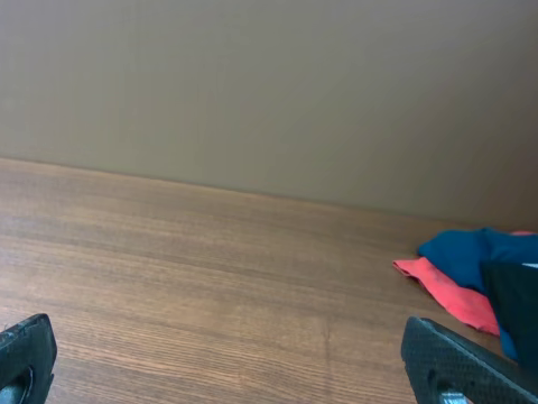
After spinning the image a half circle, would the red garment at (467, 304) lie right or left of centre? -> left
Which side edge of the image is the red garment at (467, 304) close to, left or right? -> right
